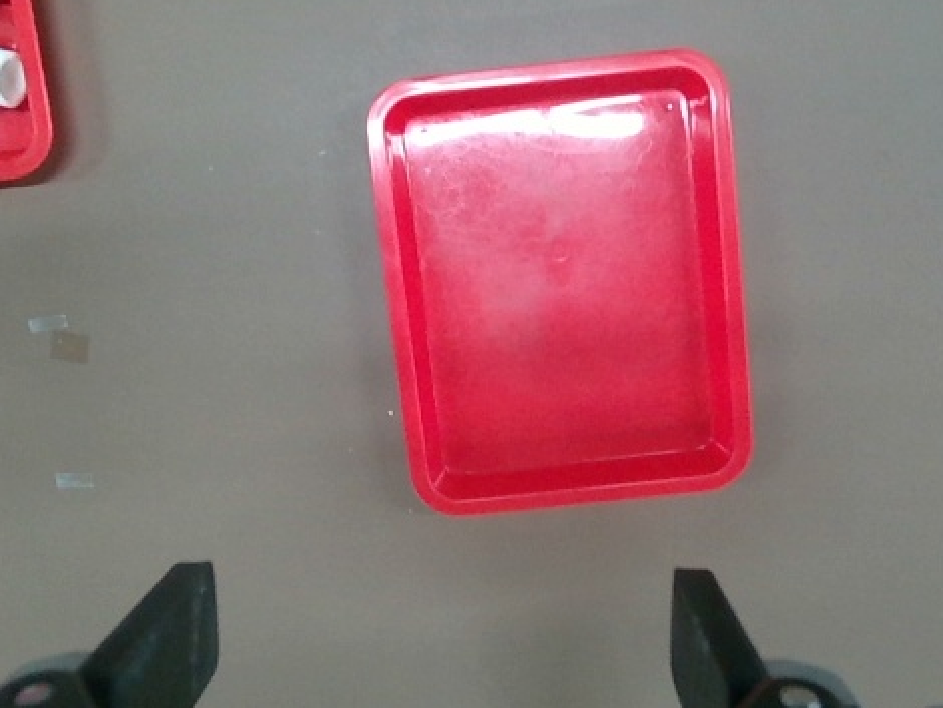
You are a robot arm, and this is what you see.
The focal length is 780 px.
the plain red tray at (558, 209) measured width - 26.2 centimetres
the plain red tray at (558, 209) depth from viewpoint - 59.8 centimetres
